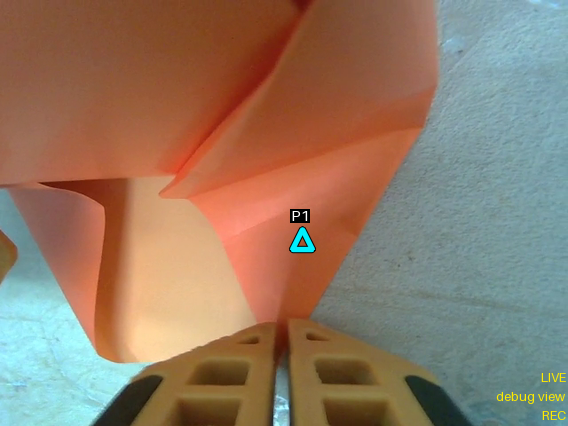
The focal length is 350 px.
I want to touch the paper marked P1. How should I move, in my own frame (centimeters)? Roughly 0.4 centimetres to the right, 2.6 centimetres up and 0.7 centimetres forward.
